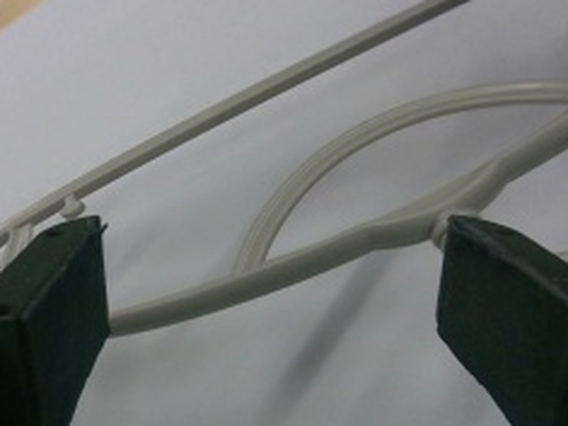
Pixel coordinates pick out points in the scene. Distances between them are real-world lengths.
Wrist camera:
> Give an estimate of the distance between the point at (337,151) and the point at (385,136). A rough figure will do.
3cm
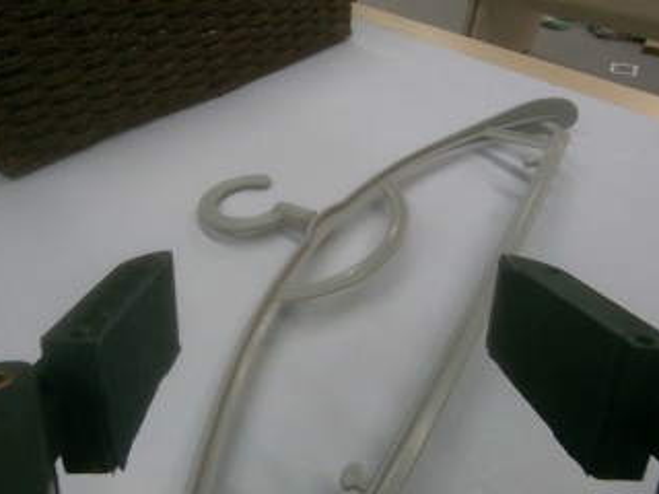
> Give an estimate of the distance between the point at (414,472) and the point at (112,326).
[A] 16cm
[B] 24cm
A
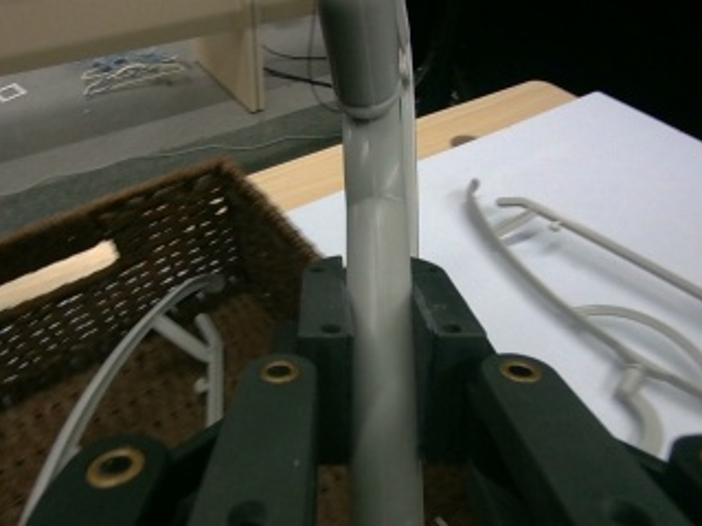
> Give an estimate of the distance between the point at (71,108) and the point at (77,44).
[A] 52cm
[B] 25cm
A
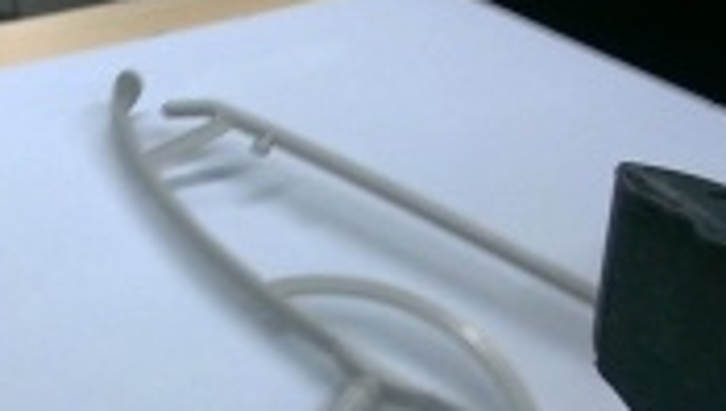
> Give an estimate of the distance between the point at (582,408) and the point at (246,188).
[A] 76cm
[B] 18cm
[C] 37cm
B
